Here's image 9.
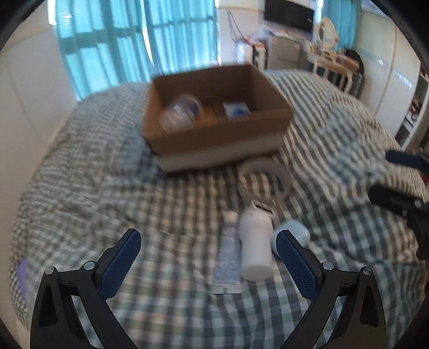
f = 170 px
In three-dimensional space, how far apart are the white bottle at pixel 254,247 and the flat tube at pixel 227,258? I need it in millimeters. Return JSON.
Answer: {"estimate_mm": 39}
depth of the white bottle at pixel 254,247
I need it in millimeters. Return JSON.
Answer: {"estimate_mm": 158}
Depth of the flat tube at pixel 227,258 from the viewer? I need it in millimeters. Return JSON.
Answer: {"estimate_mm": 178}
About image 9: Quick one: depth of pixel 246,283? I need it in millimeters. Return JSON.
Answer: {"estimate_mm": 145}
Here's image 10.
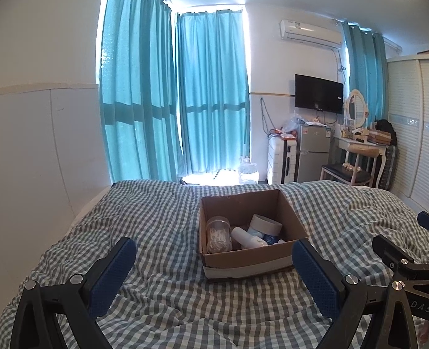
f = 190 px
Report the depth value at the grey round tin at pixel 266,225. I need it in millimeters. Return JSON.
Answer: {"estimate_mm": 434}
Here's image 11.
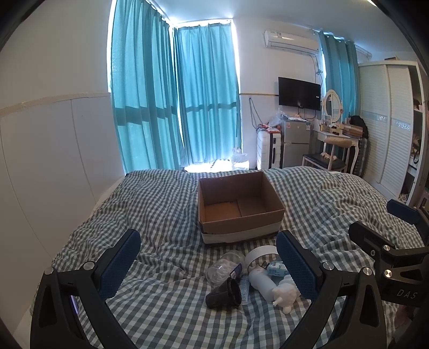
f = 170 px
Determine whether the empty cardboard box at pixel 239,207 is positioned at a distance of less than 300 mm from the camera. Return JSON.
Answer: {"estimate": false}
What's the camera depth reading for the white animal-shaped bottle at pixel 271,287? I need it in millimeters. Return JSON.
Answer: {"estimate_mm": 235}
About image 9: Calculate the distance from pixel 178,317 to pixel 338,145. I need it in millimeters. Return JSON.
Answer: {"estimate_mm": 353}
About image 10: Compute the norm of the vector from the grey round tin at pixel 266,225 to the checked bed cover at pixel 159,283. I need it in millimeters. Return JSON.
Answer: {"estimate_mm": 278}
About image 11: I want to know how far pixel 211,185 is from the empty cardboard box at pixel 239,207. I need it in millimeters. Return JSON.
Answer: {"estimate_mm": 118}
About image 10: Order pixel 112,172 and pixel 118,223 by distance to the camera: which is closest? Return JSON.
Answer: {"estimate": "pixel 118,223"}
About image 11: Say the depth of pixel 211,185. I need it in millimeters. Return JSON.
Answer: {"estimate_mm": 533}
